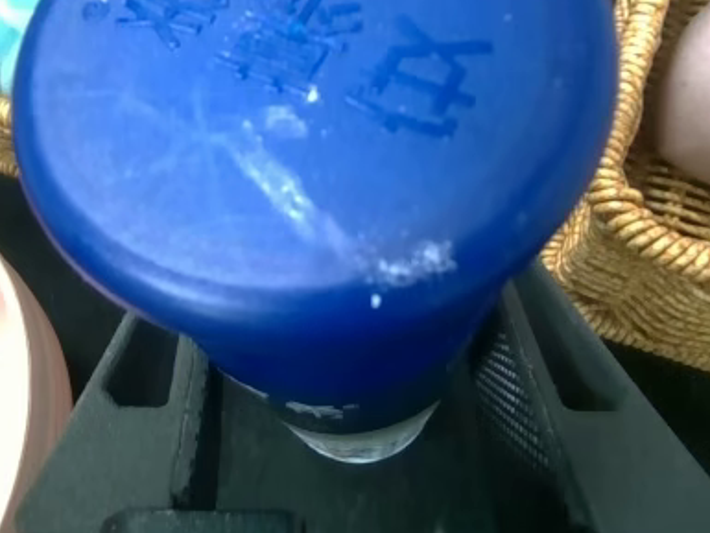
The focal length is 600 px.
For pixel column 65, row 373 and pixel column 262, row 443, whose distance to the camera is larger? pixel column 262, row 443
What is the direct line distance between pixel column 262, row 443 and pixel column 65, row 373, in inches? 2.7
Could you estimate how far pixel column 310, row 21 is from the camera, in inches? 2.0
How far away does pixel column 600, row 321 sit from the point where this was shot, in inches? 7.7
I want to know how far pixel column 417, row 439 is from pixel column 600, row 321. Use inches. 2.7
